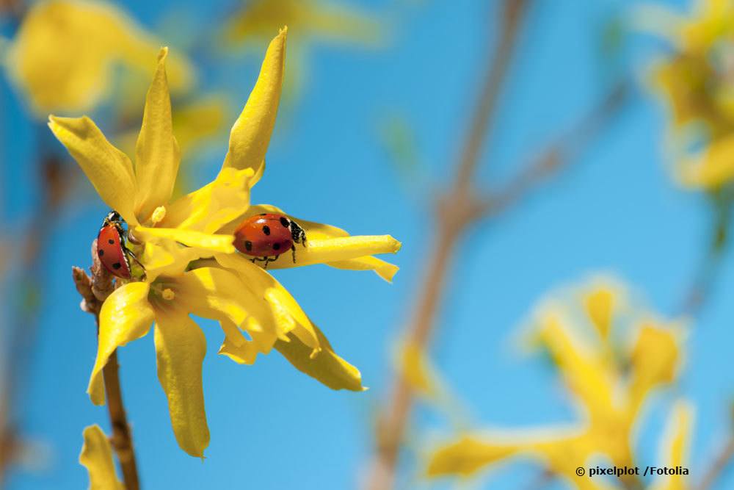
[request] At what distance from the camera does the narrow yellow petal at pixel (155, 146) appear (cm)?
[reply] 11.7 cm
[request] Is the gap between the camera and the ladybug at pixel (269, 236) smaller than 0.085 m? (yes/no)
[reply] no
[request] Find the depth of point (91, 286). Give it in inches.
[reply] 4.6 in
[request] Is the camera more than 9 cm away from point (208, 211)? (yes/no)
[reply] yes
